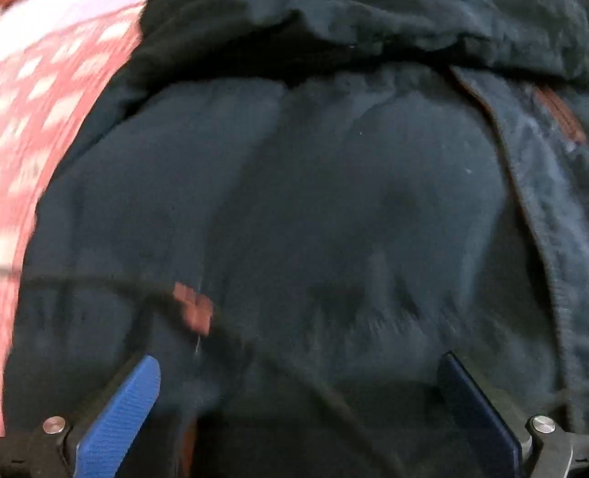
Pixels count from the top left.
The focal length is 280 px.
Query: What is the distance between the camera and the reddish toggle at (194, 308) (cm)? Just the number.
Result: 11.8
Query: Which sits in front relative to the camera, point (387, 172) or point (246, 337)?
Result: point (246, 337)
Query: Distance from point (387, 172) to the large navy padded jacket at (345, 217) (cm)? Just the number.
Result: 3.4
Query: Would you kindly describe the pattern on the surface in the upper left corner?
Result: It has a checked pattern of light squares and reddish bands.
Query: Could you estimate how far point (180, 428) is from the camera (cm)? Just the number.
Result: 9.4
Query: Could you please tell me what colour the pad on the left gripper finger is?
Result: The pad on the left gripper finger is blue.
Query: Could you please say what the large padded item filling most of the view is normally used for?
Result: Wearing to keep warm
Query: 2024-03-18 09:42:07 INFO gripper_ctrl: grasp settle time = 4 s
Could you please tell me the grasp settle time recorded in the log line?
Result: 4 s
